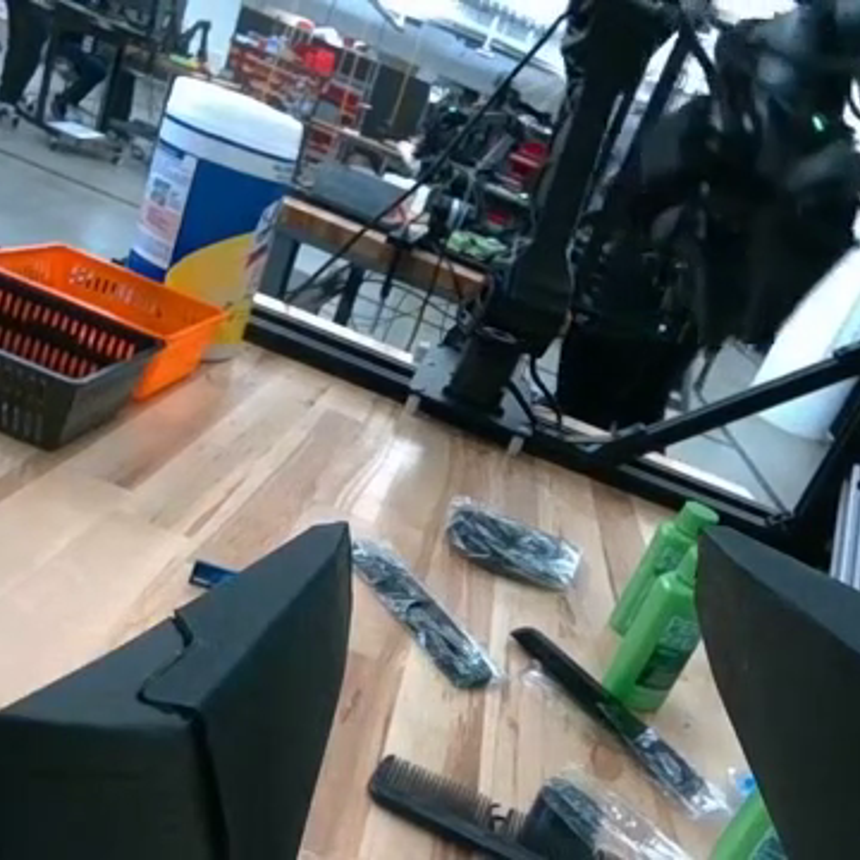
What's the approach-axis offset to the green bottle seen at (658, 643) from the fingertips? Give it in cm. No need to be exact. about 26cm
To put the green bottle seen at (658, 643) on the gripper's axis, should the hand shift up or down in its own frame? down
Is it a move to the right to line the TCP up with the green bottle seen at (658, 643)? yep
